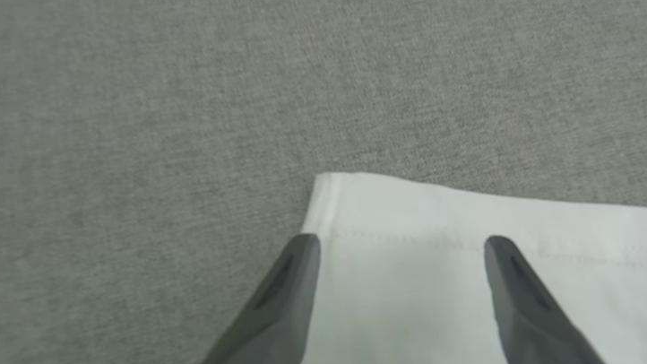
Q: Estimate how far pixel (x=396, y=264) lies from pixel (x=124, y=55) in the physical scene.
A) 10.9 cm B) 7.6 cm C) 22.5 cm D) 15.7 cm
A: A)
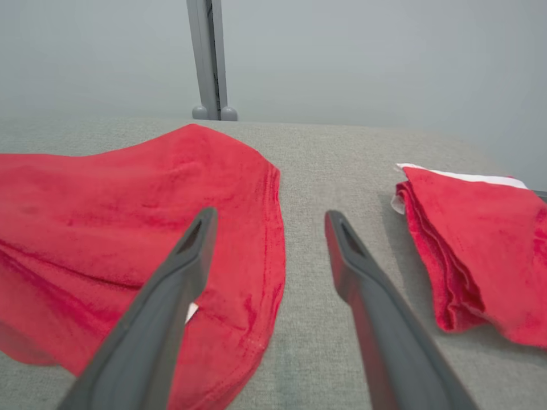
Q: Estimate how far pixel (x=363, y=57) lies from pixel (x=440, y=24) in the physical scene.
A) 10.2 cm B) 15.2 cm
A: B)
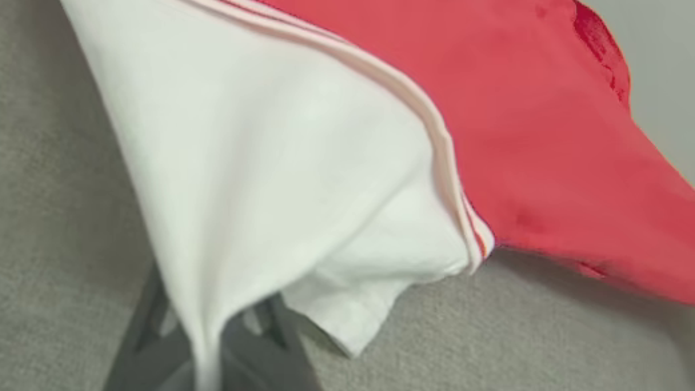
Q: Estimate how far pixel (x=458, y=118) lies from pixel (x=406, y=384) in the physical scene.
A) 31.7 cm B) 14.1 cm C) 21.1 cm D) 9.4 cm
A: D)
